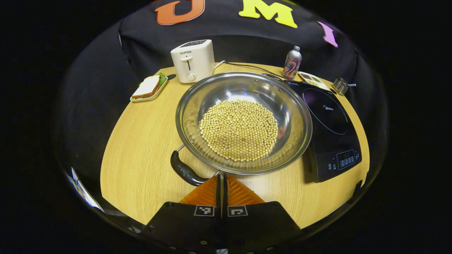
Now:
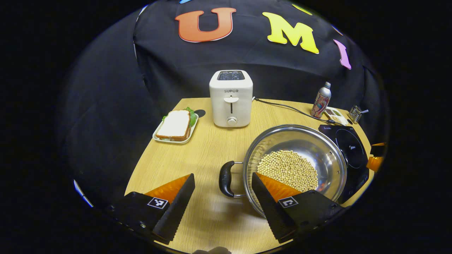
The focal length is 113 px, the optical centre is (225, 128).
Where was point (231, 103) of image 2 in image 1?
[187, 62]
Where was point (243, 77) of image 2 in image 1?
[203, 42]
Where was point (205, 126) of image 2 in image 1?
[172, 85]
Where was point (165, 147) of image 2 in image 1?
[138, 105]
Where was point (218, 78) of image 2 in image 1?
[182, 46]
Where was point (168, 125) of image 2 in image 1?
[142, 87]
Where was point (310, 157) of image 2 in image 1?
[271, 107]
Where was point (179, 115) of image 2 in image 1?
[151, 79]
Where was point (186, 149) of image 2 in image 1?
[153, 103]
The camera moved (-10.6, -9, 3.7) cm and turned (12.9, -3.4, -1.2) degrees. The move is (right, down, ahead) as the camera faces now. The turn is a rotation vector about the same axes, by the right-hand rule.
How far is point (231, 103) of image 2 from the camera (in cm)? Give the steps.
Same point in image 1: (187, 62)
Lens distortion: too large to triangulate
Depth ≈ 28.6 cm
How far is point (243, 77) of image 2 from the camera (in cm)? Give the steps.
Same point in image 1: (203, 42)
Lens distortion: too large to triangulate
Depth ≈ 31.4 cm
